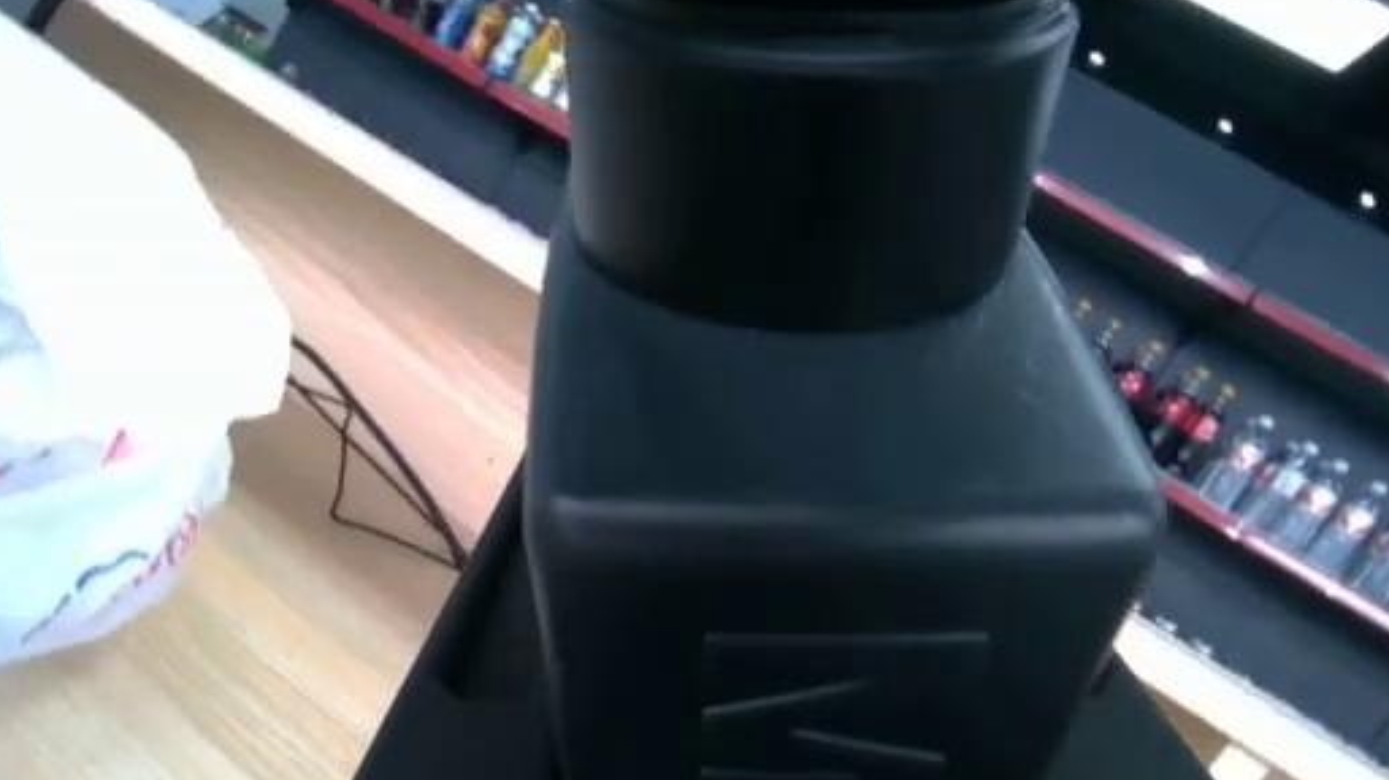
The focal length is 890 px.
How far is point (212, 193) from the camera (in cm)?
57.4
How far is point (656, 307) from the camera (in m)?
0.062
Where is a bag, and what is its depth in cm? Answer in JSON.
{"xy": [50, 318], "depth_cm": 31.2}
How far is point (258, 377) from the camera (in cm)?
28.9
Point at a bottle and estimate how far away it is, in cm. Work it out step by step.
Pixel: (1349, 526)
Opposite edges: (1317, 567), (1385, 482)
Apparent span = sqrt((1385 - 1317)^2 + (567 - 482)^2) = 109 px
True span: about 19.7 cm
Distance = focal length * true span / apparent span = 890 * 19.7 / 109 = 160.9 cm
